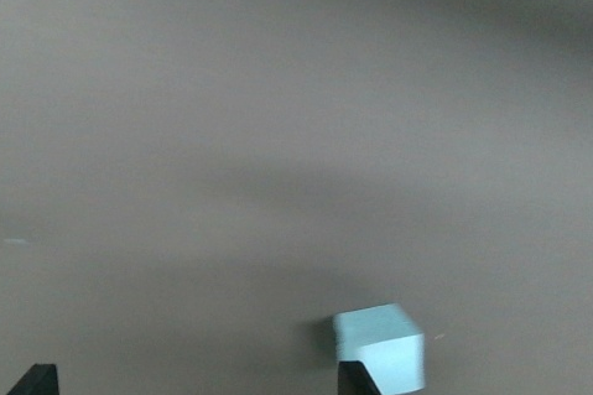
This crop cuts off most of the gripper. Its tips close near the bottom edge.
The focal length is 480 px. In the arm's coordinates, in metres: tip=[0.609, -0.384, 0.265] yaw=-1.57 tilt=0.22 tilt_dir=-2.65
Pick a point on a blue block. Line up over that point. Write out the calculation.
Blue block: at (379, 337)
Where the gripper would land: (186, 199)
Offset right in the picture ≈ 0.178 m
Offset up in the picture ≈ -0.138 m
Picture right, in the arm's axes = (cos(yaw), sin(yaw)) = (cos(-1.57), sin(-1.57)) = (0.001, -1.000)
Picture up, in the arm's axes = (-sin(yaw), cos(yaw)) = (1.000, 0.001)
Move = offset right × picture right + offset up × picture up = 0.178 × (0.001, -1.000) + (-0.138) × (1.000, 0.001) = (-0.138, -0.178) m
Goal = tip + move = (0.609, -0.384) + (-0.138, -0.178) = (0.471, -0.562) m
Length of the move = √((-0.138)² + (-0.178)²) = 0.225 m
Lined up before moving (within 0.02 m)? 0.225 ≥ 0.02, so no
